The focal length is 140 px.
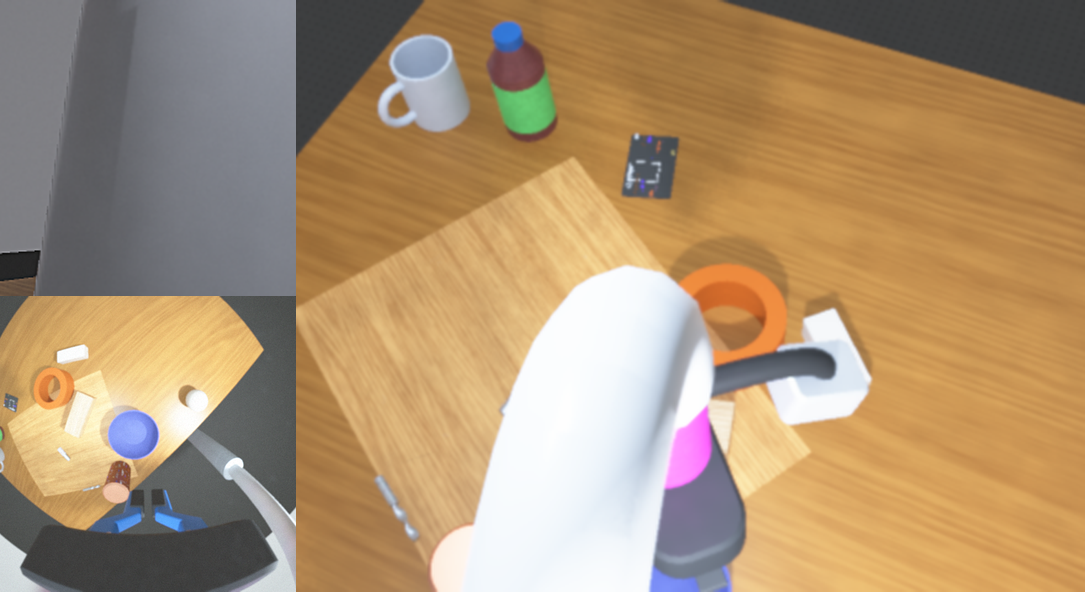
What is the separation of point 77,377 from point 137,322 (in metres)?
0.229

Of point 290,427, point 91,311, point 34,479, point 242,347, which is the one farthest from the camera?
point 290,427

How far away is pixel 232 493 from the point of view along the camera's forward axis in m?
1.348

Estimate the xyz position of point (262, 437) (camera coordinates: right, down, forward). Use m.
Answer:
(1.180, -0.073, 1.128)

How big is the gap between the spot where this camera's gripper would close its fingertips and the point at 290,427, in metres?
2.061

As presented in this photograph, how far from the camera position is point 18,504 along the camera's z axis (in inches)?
49.34

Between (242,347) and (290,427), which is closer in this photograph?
(242,347)

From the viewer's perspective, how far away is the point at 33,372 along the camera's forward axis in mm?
301

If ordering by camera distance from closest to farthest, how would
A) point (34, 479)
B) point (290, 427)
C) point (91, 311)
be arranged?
1. point (91, 311)
2. point (34, 479)
3. point (290, 427)

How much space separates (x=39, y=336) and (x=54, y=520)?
1904 mm

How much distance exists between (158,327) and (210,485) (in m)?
1.342

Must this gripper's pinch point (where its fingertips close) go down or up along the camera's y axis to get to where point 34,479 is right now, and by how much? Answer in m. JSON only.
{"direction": "down", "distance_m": 0.102}

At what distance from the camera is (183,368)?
1.122 feet

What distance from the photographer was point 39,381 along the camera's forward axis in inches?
10.86

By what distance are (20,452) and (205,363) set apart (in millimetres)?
705

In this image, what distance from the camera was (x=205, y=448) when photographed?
607 millimetres

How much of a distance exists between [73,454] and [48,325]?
0.441 metres

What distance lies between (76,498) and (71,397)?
0.368 meters

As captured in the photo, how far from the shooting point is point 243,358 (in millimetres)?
331

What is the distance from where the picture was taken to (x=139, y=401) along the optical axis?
36.8 centimetres

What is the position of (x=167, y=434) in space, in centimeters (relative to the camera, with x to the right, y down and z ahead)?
(5.6, -2.7, 40.5)

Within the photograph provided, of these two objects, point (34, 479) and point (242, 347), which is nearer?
point (242, 347)

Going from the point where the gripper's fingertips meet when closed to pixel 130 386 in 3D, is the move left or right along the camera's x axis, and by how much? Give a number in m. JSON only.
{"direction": "left", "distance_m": 0.046}

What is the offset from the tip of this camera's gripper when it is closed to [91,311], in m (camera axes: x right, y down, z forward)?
(-0.159, -0.426, 0.152)

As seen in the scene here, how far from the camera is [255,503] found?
0.916 ft

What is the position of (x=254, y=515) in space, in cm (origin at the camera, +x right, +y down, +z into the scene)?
(171.4, 114.4, 161.6)
